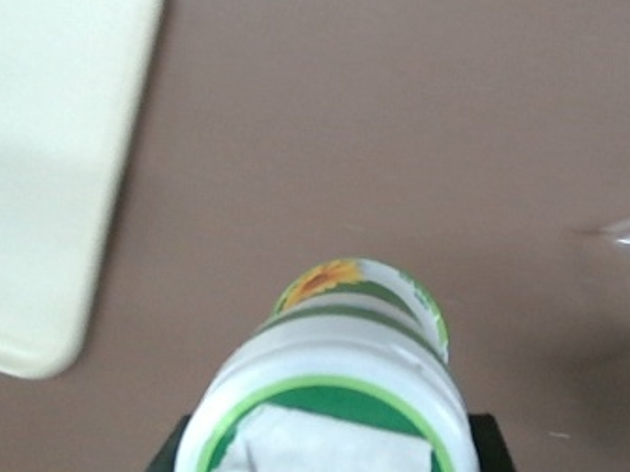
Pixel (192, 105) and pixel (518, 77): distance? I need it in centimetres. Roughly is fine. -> 18 cm
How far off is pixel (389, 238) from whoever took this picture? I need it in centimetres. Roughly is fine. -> 41 cm
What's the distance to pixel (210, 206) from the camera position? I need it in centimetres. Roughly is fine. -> 42 cm
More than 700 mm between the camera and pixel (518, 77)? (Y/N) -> N
